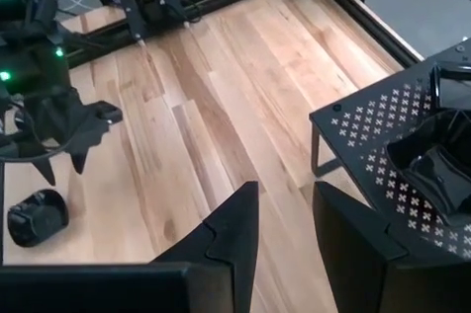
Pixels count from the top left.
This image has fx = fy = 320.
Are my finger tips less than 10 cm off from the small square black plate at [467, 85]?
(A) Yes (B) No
B
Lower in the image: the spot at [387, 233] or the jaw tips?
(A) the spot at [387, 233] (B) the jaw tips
A
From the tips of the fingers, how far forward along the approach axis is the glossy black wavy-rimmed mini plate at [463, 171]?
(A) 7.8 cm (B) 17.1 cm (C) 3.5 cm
B
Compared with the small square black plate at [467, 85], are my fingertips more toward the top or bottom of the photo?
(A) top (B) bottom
B
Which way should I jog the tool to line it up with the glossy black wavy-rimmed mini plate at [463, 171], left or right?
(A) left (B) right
B
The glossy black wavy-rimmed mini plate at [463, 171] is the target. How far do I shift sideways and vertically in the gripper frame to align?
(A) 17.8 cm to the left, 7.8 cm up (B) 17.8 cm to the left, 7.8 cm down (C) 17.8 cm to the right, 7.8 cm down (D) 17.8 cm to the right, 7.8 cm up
C
